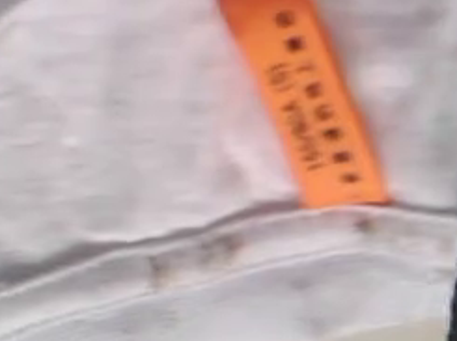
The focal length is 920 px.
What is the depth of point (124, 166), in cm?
15.4
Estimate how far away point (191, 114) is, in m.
0.152
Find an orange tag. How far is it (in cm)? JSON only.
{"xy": [275, 21], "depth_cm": 14.0}
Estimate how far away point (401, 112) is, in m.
0.154
